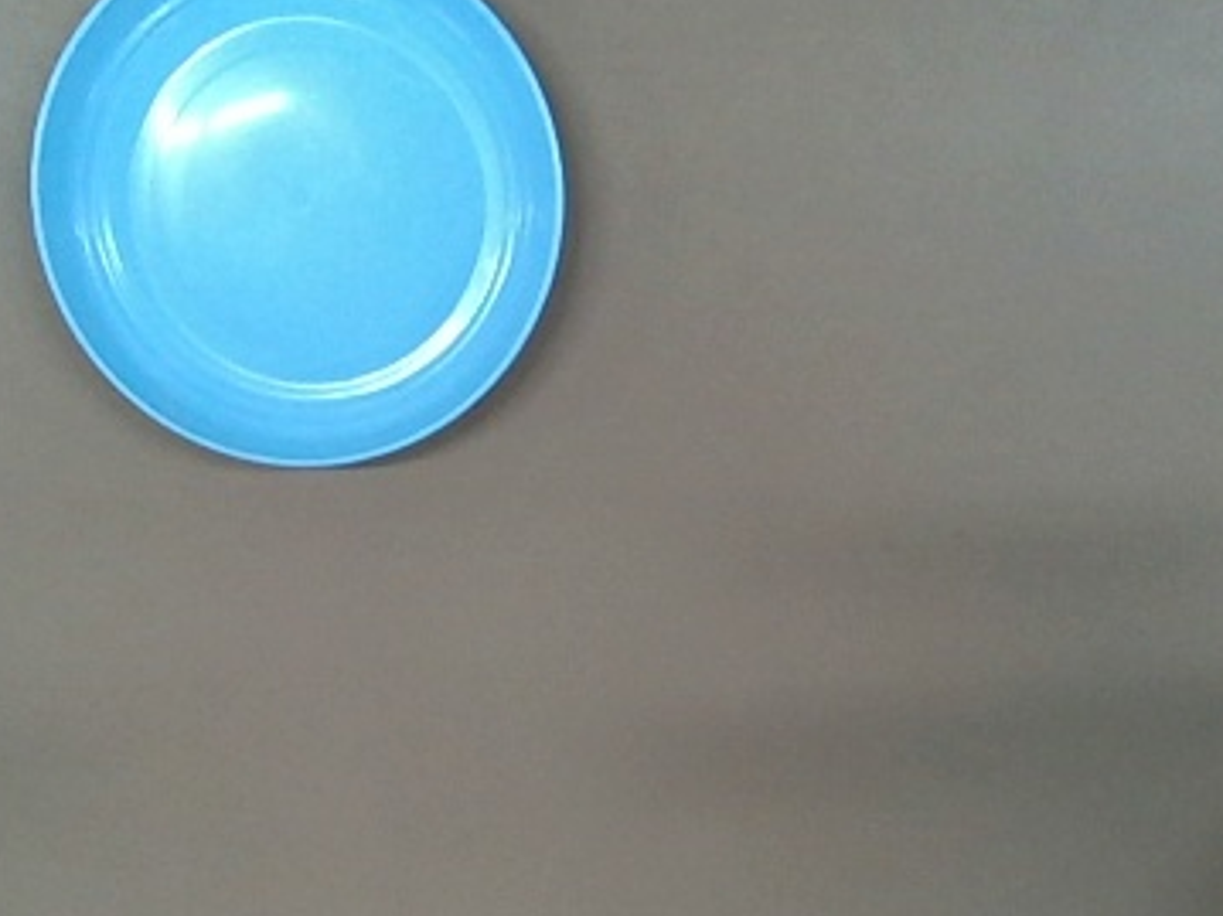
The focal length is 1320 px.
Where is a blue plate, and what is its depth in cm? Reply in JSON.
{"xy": [298, 185], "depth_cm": 50.3}
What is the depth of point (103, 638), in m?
0.555
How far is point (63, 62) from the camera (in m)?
0.480
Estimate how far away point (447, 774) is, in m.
0.567
